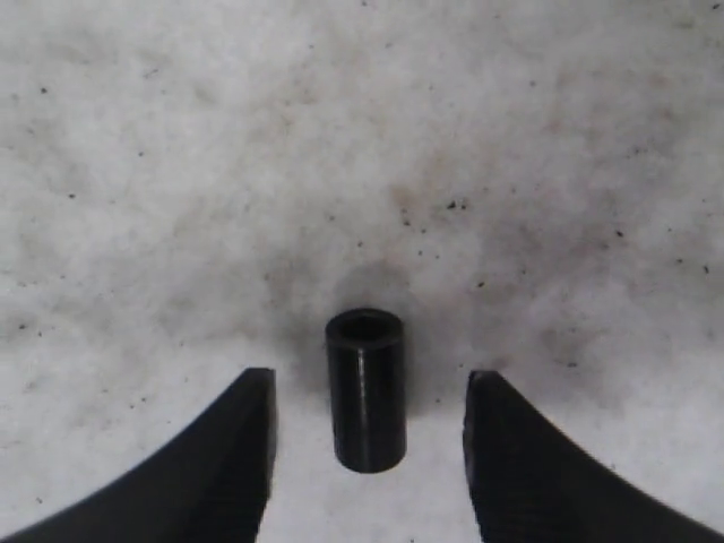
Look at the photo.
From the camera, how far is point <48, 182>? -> 11.8 centimeters.
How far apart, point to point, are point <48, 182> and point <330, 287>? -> 6.4 centimeters.
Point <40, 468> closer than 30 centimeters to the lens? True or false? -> True.
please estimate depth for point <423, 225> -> 12.5 centimeters.
